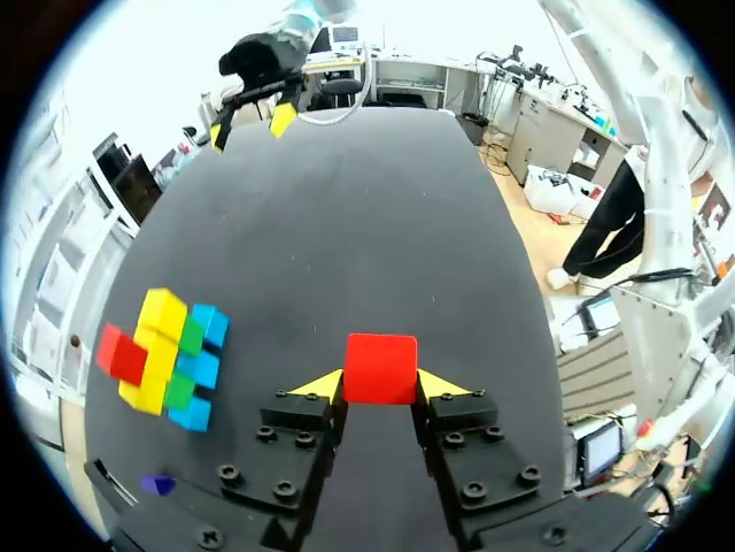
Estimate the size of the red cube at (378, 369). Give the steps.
Real size ≈ 3.0 cm
Opposite edges: (343, 368), (416, 371)
Apparent size = √((416 − 343)² + (371 − 368)²) = 73 px
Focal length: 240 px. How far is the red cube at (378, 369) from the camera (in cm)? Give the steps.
Distance from the camera = focal length × real size ÷ apparent size = 240 × 3.0 ÷ 73 = 9.9 cm
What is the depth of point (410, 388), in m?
0.093
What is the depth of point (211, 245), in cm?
27.1
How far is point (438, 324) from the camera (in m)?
0.213
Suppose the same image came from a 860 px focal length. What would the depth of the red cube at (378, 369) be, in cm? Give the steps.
Distance from the camera = focal length × real size ÷ apparent size = 860 × 3.0 ÷ 73 = 35.3 cm
